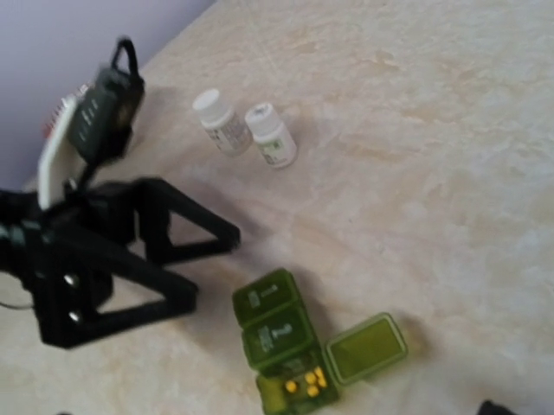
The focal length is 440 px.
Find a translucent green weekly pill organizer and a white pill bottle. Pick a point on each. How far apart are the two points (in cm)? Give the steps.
Translucent green weekly pill organizer: pixel (299, 378), depth ≈ 24.5 cm
White pill bottle: pixel (273, 140), depth ≈ 35.9 cm
Offset across the image ≈ 15.4 cm
Depth offset = 35.9 − 24.5 = 11.4 cm
Distance = √(offset across the image² + depth offset²) = √(15.4² + 11.4²) = 19.2 cm
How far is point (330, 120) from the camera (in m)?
0.391
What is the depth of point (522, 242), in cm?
24.0
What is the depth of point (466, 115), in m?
0.324
